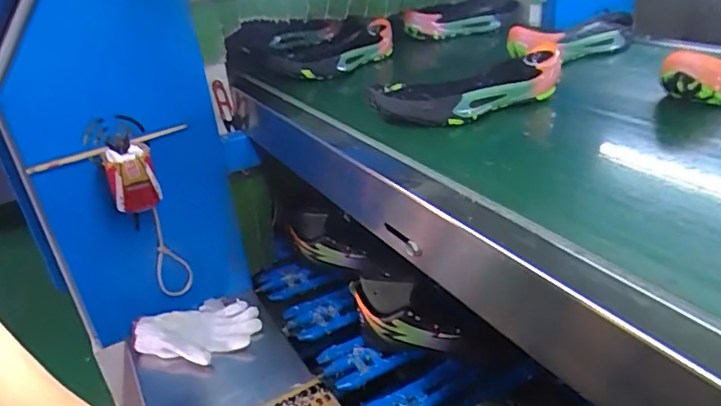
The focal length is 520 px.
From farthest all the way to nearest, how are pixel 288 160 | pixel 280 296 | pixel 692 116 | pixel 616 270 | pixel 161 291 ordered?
pixel 280 296 → pixel 161 291 → pixel 288 160 → pixel 692 116 → pixel 616 270

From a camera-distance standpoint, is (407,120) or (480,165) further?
(407,120)

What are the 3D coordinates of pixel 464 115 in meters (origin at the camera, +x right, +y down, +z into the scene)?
(0.125, -0.106, 0.630)

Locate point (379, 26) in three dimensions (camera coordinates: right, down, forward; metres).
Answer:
(0.037, -0.341, 1.010)

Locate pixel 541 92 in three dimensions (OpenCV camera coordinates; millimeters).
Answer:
(235, -144, 678)

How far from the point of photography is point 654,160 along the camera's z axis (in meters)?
0.524

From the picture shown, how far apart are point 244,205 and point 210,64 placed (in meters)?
0.265

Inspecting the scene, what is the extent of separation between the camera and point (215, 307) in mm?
961

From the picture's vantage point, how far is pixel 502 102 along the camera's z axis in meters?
0.668

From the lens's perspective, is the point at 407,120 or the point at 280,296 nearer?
the point at 407,120

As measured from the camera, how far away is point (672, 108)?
641 millimetres

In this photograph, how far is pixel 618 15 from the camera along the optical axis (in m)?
0.965

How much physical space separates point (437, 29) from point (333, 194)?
1.857 feet

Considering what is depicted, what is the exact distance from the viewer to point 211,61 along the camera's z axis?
893 millimetres

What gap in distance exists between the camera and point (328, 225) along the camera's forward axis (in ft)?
3.376

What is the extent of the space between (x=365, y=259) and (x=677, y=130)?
577mm

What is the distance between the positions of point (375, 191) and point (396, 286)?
0.313 metres

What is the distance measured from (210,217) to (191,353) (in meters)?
0.238

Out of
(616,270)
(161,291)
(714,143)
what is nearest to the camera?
(616,270)

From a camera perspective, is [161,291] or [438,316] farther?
[161,291]

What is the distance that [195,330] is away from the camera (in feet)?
2.927

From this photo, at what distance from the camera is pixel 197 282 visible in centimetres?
94.9

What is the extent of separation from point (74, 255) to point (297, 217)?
0.406 metres
